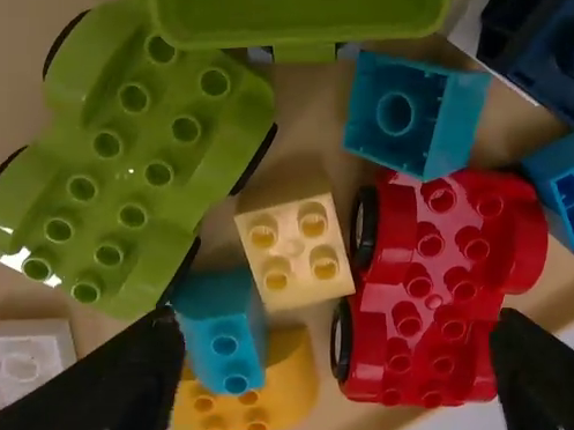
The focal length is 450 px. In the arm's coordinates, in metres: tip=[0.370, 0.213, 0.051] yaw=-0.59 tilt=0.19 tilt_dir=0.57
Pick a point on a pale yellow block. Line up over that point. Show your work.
Pale yellow block: at (297, 274)
Where the gripper would land: (321, 231)
Offset right in the image: about -0.008 m
Offset up in the image: about -0.016 m
Image right, in the arm's axes = (cos(yaw), sin(yaw)) = (cos(-0.59), sin(-0.59)) = (0.831, -0.556)
Image up, in the arm's axes = (-sin(yaw), cos(yaw)) = (0.556, 0.831)
Move = offset right * image right + offset up * image up = -0.008 * (0.831, -0.556) + (-0.016) * (0.556, 0.831) = (-0.016, -0.009) m
Target = tip + move = (0.370, 0.213) + (-0.016, -0.009) = (0.354, 0.204) m
Distance to move = sqrt((-0.016)^2 + (-0.009)^2) = 0.018 m
Lined up already (within 0.02 m)? 0.018 < 0.02, so yes
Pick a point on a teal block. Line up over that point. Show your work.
Teal block: at (222, 338)
Where the gripper would land: (321, 231)
Offset right in the image: about -0.033 m
Offset up in the image: about -0.034 m
Image right, in the arm's axes = (cos(yaw), sin(yaw)) = (cos(-0.59), sin(-0.59)) = (0.831, -0.556)
Image up, in the arm's axes = (-sin(yaw), cos(yaw)) = (0.556, 0.831)
Move = offset right * image right + offset up * image up = -0.033 * (0.831, -0.556) + (-0.034) * (0.556, 0.831) = (-0.046, -0.010) m
Target = tip + move = (0.370, 0.213) + (-0.046, -0.010) = (0.324, 0.203) m
Distance to move = sqrt((-0.046)^2 + (-0.010)^2) = 0.047 m
Lined up already (within 0.02 m)? 0.047 >= 0.02, so no
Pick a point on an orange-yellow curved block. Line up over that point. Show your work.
Orange-yellow curved block: at (281, 379)
Where the gripper would land: (321, 231)
Offset right in the image: about -0.016 m
Offset up in the image: about -0.065 m
Image right, in the arm's axes = (cos(yaw), sin(yaw)) = (cos(-0.59), sin(-0.59)) = (0.831, -0.556)
Image up, in the arm's axes = (-sin(yaw), cos(yaw)) = (0.556, 0.831)
Move = offset right * image right + offset up * image up = -0.016 * (0.831, -0.556) + (-0.065) * (0.556, 0.831) = (-0.049, -0.045) m
Target = tip + move = (0.370, 0.213) + (-0.049, -0.045) = (0.321, 0.168) m
Distance to move = sqrt((-0.049)^2 + (-0.045)^2) = 0.067 m
Lined up already (within 0.02 m)? 0.067 >= 0.02, so no
